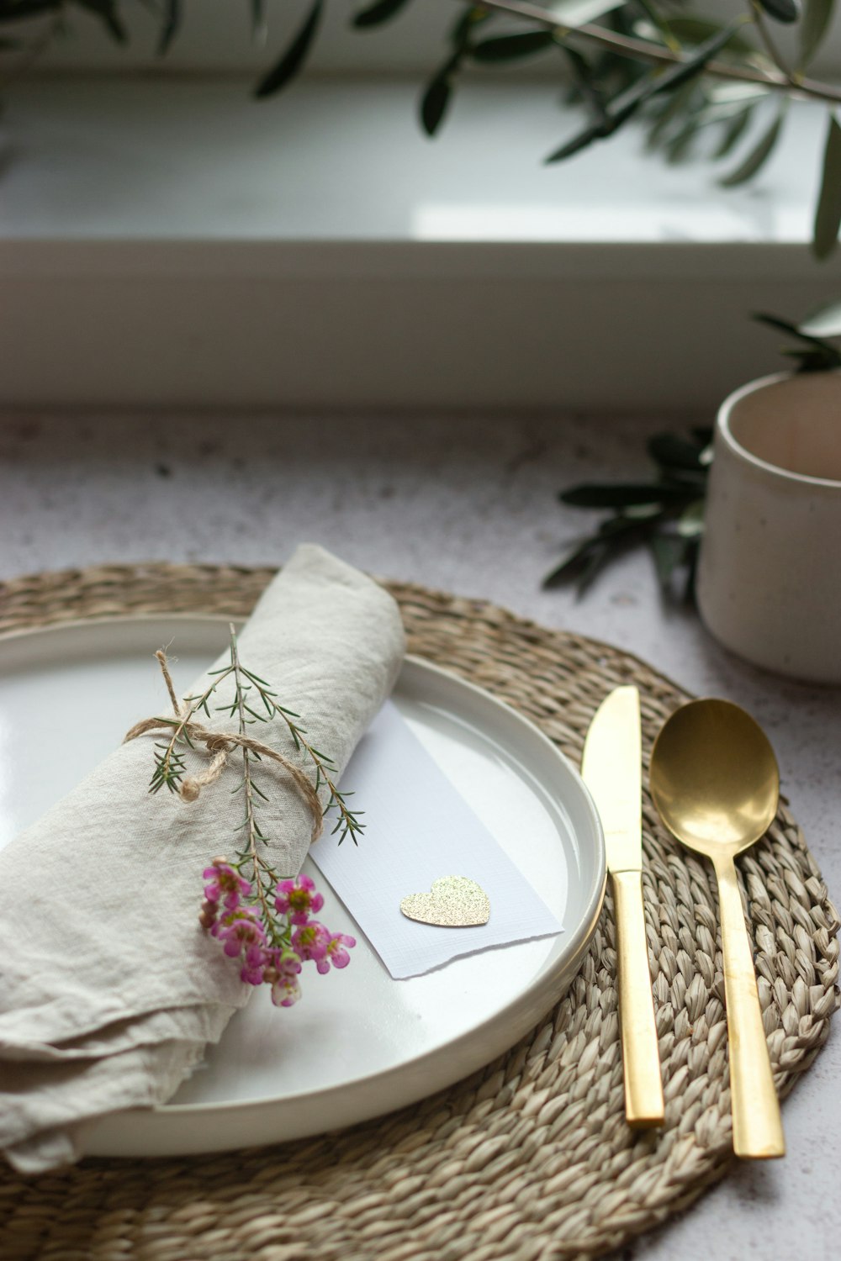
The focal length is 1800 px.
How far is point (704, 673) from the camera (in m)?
0.76
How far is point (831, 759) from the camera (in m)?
0.71
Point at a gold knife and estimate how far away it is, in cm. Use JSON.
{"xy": [626, 892], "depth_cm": 59.8}
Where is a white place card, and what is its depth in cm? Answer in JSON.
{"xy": [421, 855], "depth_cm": 59.7}
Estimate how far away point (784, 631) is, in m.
0.72
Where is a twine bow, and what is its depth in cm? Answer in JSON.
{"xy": [219, 749], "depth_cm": 58.2}
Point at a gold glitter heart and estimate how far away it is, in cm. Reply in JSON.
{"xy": [449, 904], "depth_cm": 57.6}
